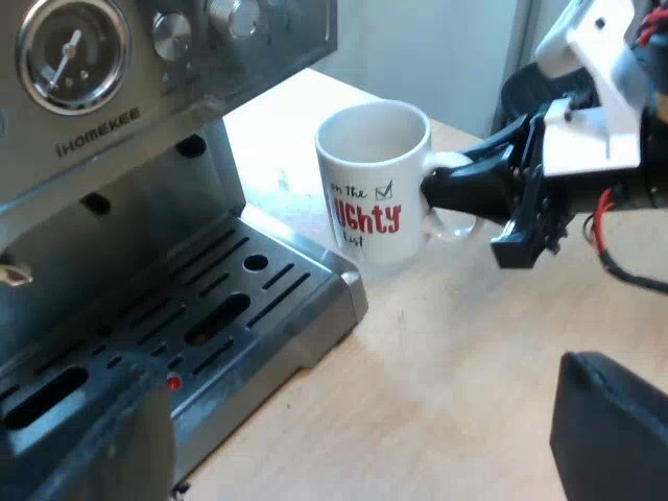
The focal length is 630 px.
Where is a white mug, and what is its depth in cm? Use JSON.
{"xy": [370, 177], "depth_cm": 40.8}
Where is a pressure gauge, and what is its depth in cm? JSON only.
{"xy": [72, 52], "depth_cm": 23.2}
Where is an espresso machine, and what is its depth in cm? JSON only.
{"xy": [125, 137], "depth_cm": 26.7}
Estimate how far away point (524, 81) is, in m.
1.16
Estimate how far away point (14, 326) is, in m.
0.40
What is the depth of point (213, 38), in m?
0.28
